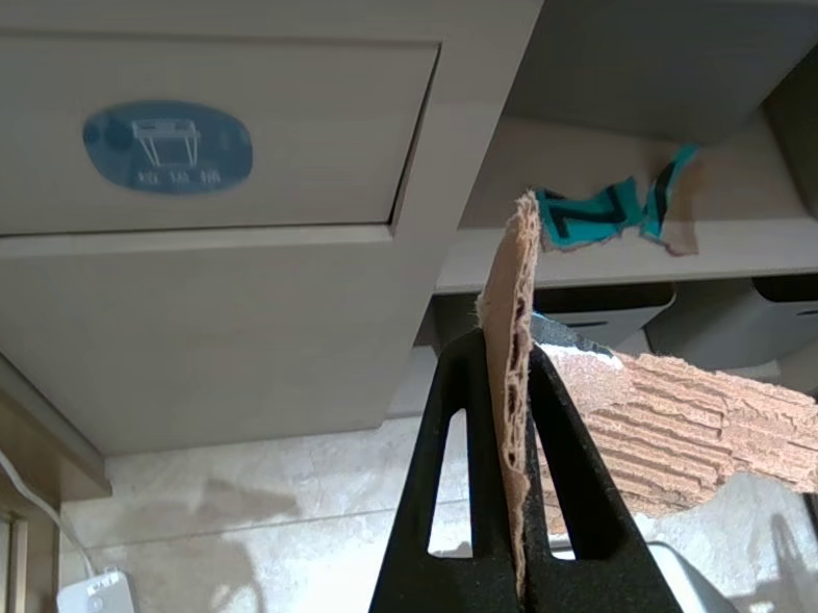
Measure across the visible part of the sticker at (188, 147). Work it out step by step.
Real size ≈ 9.7 cm
Opposite edges: (85, 147), (251, 147)
Size in pixels = 251 − 85 = 166 px
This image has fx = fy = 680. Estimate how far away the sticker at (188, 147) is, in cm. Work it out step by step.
Depth = focal length × real size / size in pixels = 680 × 9.7 / 166 = 39.7 cm
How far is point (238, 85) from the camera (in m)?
0.380
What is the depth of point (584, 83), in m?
0.732
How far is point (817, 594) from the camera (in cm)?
116.8
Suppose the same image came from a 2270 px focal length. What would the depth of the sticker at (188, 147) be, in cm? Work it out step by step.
Depth = focal length × real size / size in pixels = 2270 × 9.7 / 166 = 132.6 cm
